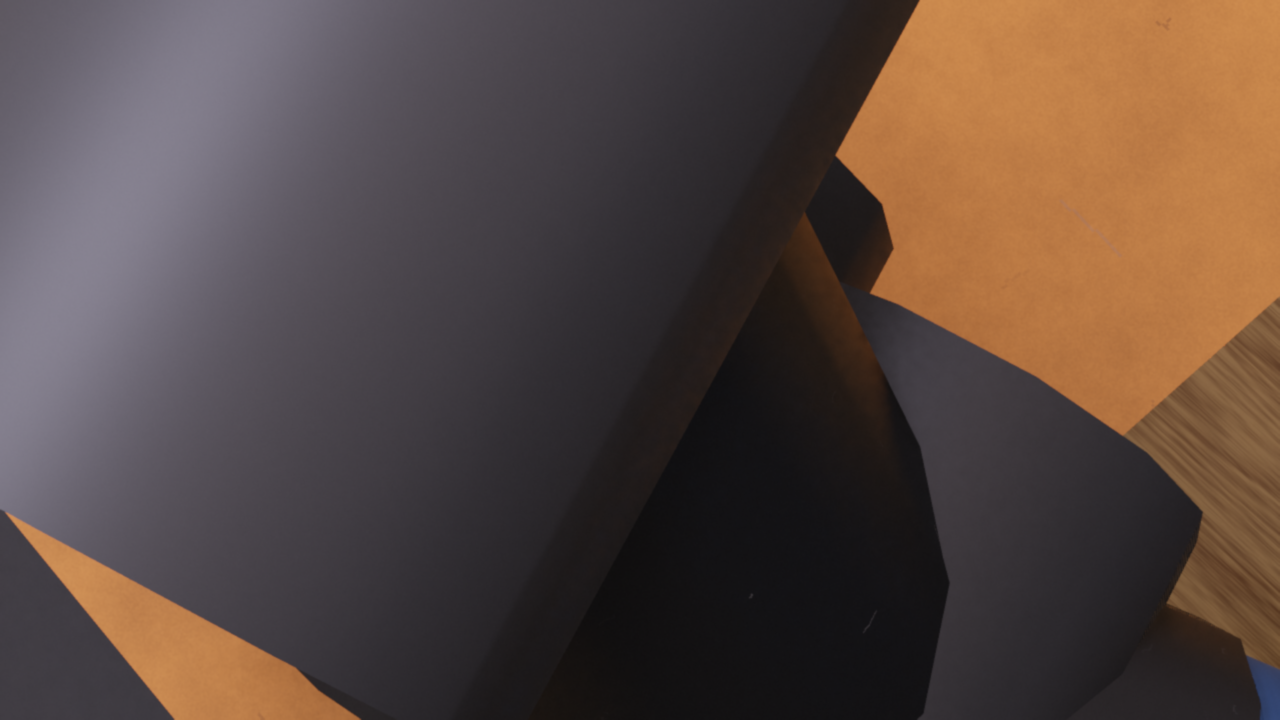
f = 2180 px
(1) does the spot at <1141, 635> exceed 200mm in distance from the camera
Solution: yep
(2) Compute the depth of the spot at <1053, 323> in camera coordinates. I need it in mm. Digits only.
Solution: 525
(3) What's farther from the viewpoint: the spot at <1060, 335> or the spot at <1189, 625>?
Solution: spot at <1060, 335>
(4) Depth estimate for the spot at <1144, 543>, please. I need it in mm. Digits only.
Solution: 346
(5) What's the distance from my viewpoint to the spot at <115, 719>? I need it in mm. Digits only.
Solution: 506
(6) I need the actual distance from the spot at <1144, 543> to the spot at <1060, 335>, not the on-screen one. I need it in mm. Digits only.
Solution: 182
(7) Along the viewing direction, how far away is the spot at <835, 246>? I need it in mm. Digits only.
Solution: 382
